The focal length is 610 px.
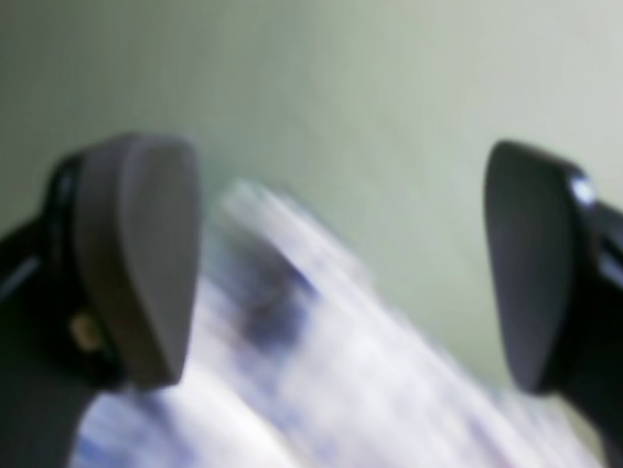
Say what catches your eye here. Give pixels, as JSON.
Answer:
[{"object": "t-shirt", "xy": [305, 454]}]

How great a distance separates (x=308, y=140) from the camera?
0.320 meters

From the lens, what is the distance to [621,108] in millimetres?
324

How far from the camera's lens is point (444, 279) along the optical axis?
28.7cm

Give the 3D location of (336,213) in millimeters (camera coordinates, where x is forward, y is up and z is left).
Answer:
(304, 10, -13)

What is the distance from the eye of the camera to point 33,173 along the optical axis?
320mm

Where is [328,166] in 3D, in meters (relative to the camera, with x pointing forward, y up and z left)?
(0.314, 0.035, -0.009)

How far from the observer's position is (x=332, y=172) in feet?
1.026

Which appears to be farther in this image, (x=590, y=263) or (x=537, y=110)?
(x=537, y=110)

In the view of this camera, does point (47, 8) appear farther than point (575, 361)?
Yes

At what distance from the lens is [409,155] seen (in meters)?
0.316

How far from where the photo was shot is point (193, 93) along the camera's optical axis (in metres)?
0.334

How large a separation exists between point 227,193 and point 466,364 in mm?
143

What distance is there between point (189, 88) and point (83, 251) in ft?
0.883

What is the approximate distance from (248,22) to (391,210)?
14.3 centimetres

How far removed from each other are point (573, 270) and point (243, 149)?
0.256m

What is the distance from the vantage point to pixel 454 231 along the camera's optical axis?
29.8 centimetres

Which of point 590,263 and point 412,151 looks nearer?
point 590,263
